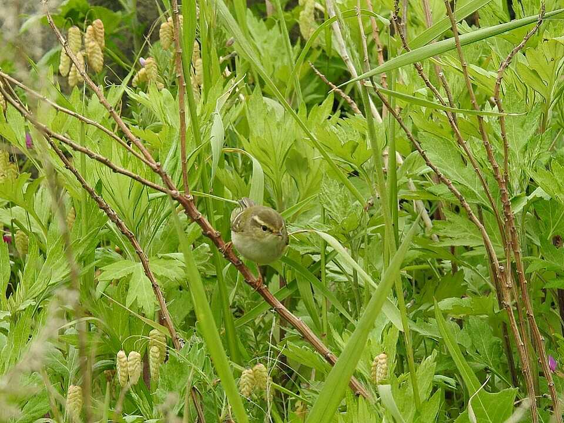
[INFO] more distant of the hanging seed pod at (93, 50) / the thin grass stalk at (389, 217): The hanging seed pod
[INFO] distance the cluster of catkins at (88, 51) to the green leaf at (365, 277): 47.4 centimetres
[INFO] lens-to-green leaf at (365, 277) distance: 80.3 centimetres
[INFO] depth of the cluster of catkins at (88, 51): 114.1 centimetres
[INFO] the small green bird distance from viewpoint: 100.5 centimetres
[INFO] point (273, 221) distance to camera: 102.1 centimetres
